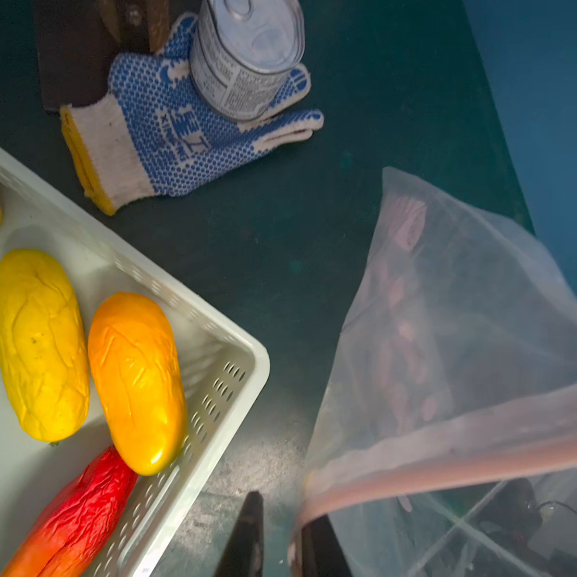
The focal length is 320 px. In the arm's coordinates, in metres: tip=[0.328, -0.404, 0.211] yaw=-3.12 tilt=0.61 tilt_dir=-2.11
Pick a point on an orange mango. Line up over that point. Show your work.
Orange mango: pixel (137, 383)
Where the gripper would land: (204, 388)
Offset right in the picture ≈ -0.048 m
Offset up in the picture ≈ 0.013 m
Picture right, in the arm's axes = (cos(yaw), sin(yaw)) = (cos(-3.12), sin(-3.12)) = (-1.000, -0.022)
Picture up, in the arm's axes = (-sin(yaw), cos(yaw)) = (0.022, -1.000)
Move = offset right · picture right + offset up · picture up = -0.048 · (-1.000, -0.022) + 0.013 · (0.022, -1.000) = (0.048, -0.012) m
Target = tip + move = (0.328, -0.404) + (0.048, -0.012) = (0.376, -0.416) m
Length of the move = √(0.048² + (-0.012)²) = 0.049 m
Lined up before the move (within 0.02 m)? 0.049 ≥ 0.02, so no
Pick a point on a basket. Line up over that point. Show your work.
Basket: pixel (224, 381)
Where the gripper would land: (204, 388)
Offset right in the picture ≈ 0.012 m
Offset up in the picture ≈ 0.009 m
Picture right, in the arm's axes = (cos(yaw), sin(yaw)) = (cos(-3.12), sin(-3.12)) = (-1.000, -0.022)
Picture up, in the arm's axes = (-sin(yaw), cos(yaw)) = (0.022, -1.000)
Move = offset right · picture right + offset up · picture up = 0.012 · (-1.000, -0.022) + 0.009 · (0.022, -1.000) = (-0.012, -0.009) m
Target = tip + move = (0.328, -0.404) + (-0.012, -0.009) = (0.316, -0.413) m
Length of the move = √((-0.012)² + (-0.009)²) = 0.015 m
Lined up before the move (within 0.02 m)? 0.015 < 0.02, so yes
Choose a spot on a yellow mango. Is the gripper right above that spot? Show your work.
Yellow mango: pixel (39, 345)
Where the gripper would land: (204, 388)
Offset right in the picture ≈ -0.104 m
Offset up in the picture ≈ 0.037 m
Picture right, in the arm's axes = (cos(yaw), sin(yaw)) = (cos(-3.12), sin(-3.12)) = (-1.000, -0.022)
Picture up, in the arm's axes = (-sin(yaw), cos(yaw)) = (0.022, -1.000)
Move = offset right · picture right + offset up · picture up = -0.104 · (-1.000, -0.022) + 0.037 · (0.022, -1.000) = (0.105, -0.035) m
Target = tip + move = (0.328, -0.404) + (0.105, -0.035) = (0.433, -0.439) m
Length of the move = √(0.105² + (-0.035)²) = 0.111 m
Lined up (within 0.02 m)? 0.111 ≥ 0.02, so no
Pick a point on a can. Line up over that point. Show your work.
Can: pixel (250, 56)
Where the gripper would land: (204, 388)
Offset right in the picture ≈ 0.022 m
Offset up in the picture ≈ 0.219 m
Picture right, in the arm's axes = (cos(yaw), sin(yaw)) = (cos(-3.12), sin(-3.12)) = (-1.000, -0.022)
Picture up, in the arm's axes = (-sin(yaw), cos(yaw)) = (0.022, -1.000)
Move = offset right · picture right + offset up · picture up = 0.022 · (-1.000, -0.022) + 0.219 · (0.022, -1.000) = (-0.017, -0.219) m
Target = tip + move = (0.328, -0.404) + (-0.017, -0.219) = (0.311, -0.623) m
Length of the move = √((-0.017)² + (-0.219)²) = 0.220 m
Lined up before the move (within 0.02 m)? 0.220 ≥ 0.02, so no
